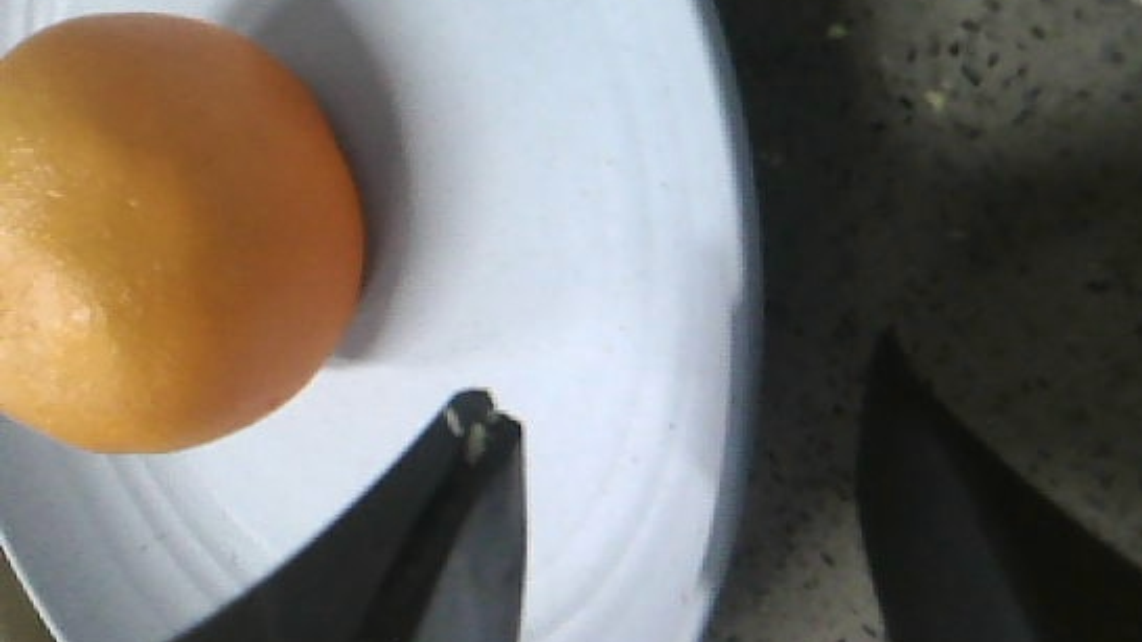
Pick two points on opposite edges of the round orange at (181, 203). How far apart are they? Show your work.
True span ≈ 7.0 cm
Edge pixels: (181, 19), (181, 446)
Apparent span = 446 − 19 = 427 px
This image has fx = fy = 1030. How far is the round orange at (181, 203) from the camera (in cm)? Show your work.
Distance = focal length × true span ÷ apparent span = 1030 × 7.0 ÷ 427 = 16.9 cm
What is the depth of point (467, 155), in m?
0.182
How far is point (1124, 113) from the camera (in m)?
0.127
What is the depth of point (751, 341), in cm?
12.3
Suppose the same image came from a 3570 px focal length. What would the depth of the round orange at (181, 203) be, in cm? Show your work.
Distance = focal length × true span ÷ apparent span = 3570 × 7.0 ÷ 427 = 58.5 cm
